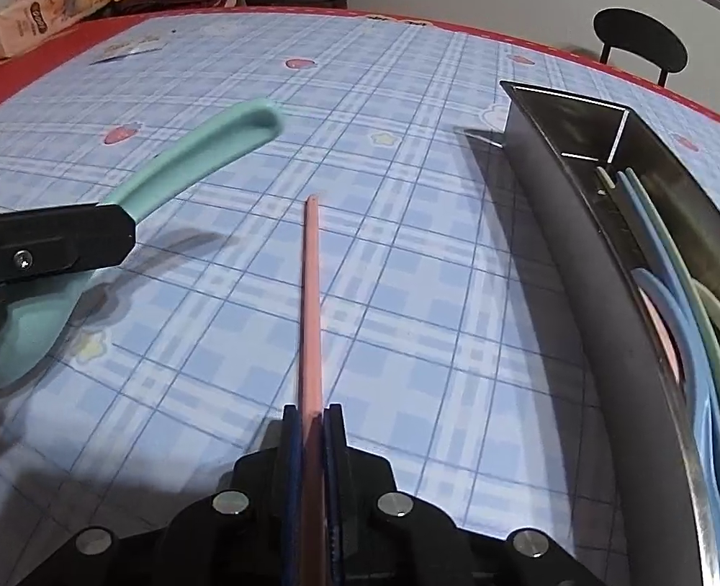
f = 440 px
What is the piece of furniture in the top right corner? A black chair
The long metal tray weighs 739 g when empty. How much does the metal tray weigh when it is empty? 739 g
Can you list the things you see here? There is a pink stick held in a black gripper, a mint green spoon held by another black gripper, a long metal tray of pastel utensils, a blue checked tablecloth and a black chair.
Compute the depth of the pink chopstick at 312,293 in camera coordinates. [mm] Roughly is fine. 168 millimeters
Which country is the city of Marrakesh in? Marrakesh is in Morocco.
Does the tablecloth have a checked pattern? Yes, the tablecloth has a checked pattern.
